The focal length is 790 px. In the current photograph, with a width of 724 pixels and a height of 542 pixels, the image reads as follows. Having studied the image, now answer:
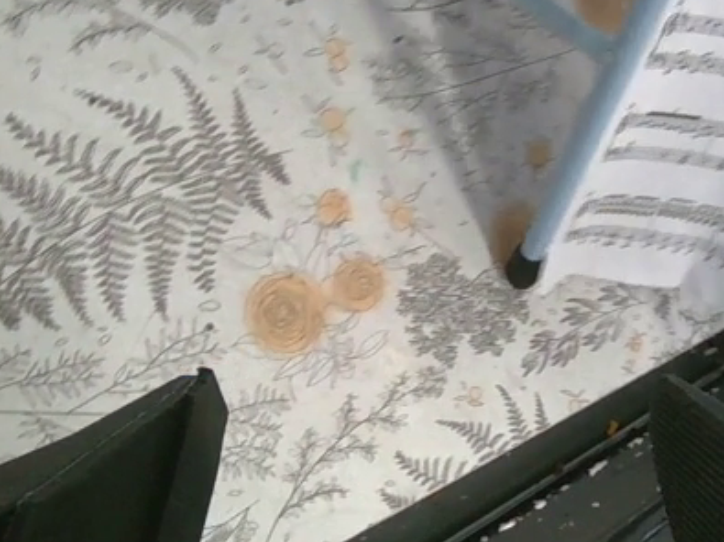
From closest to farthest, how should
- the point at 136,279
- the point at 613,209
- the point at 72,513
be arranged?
1. the point at 72,513
2. the point at 136,279
3. the point at 613,209

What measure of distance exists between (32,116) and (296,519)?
0.21 m

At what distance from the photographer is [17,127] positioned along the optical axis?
32.8cm

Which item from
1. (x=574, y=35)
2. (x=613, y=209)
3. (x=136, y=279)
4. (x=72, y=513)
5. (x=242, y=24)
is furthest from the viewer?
(x=613, y=209)

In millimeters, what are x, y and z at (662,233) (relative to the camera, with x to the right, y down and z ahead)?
(168, -21, 425)

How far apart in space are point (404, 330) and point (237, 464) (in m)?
0.11

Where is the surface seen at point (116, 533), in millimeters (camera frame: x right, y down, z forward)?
(-32, 34, 105)

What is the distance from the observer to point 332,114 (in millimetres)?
395

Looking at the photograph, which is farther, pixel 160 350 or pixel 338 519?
pixel 338 519

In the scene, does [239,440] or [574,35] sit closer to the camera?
[574,35]

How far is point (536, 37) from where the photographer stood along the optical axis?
18.19 inches

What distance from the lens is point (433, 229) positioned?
0.42 m

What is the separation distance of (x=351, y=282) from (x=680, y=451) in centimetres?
27.4

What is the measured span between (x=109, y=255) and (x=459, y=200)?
183 mm

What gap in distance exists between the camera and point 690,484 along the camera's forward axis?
0.389 ft

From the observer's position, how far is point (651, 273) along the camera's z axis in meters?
0.45

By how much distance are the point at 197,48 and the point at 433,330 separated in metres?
0.18

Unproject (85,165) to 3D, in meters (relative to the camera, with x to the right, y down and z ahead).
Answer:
(-0.113, -0.043, 0.339)

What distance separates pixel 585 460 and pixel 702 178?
17.8cm

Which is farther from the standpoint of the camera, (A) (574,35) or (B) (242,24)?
(B) (242,24)

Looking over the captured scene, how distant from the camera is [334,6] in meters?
0.40

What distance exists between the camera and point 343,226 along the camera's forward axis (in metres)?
0.39

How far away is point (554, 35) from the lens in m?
0.47
